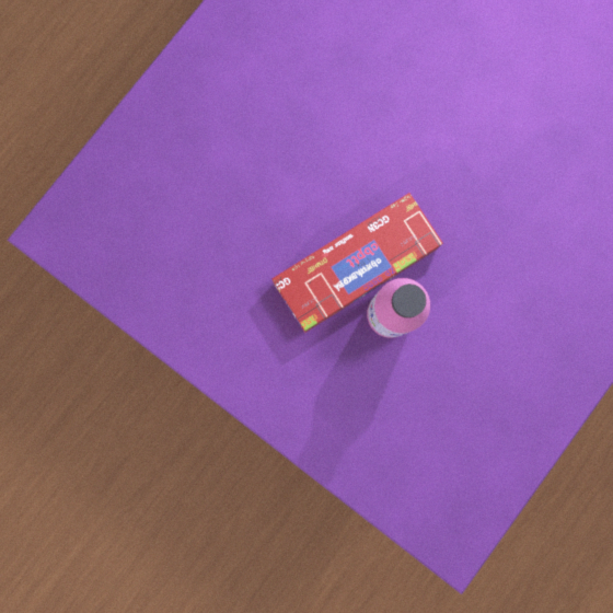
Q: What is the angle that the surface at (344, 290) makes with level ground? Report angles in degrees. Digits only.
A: 0
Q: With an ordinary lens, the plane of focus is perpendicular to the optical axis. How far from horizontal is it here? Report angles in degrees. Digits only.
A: 6
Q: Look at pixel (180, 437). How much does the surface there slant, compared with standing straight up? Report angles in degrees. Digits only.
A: 90
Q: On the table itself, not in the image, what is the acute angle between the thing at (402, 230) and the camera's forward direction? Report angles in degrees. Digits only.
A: 60
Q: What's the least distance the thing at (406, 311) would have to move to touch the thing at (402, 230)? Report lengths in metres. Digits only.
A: 0.007
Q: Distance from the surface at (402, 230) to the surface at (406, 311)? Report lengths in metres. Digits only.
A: 0.141
